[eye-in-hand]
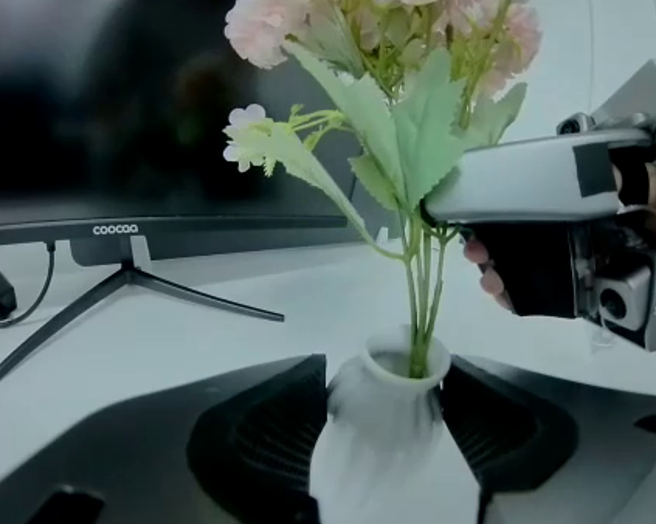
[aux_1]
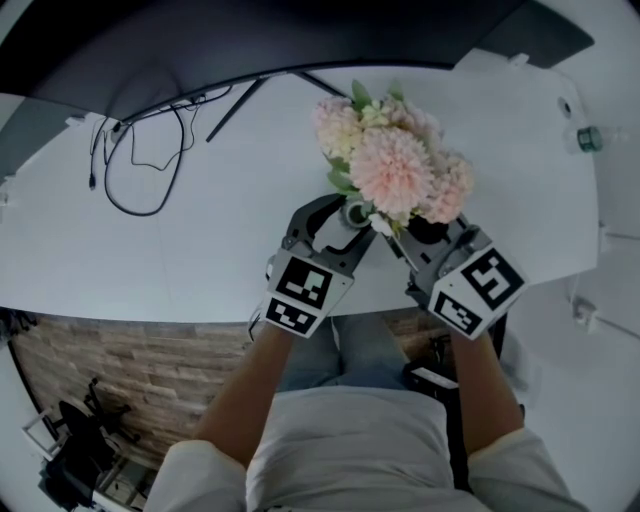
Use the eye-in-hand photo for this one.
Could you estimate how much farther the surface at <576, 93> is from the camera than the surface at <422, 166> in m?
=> About 0.346 m.
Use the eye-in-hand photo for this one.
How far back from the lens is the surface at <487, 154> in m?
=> About 0.061 m.
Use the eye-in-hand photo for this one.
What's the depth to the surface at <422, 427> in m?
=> About 0.075 m.
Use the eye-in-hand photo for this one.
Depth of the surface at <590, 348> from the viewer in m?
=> About 0.250 m.
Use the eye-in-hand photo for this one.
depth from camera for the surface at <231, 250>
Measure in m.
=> About 0.432 m.
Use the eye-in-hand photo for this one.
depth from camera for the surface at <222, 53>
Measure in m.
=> About 0.178 m.
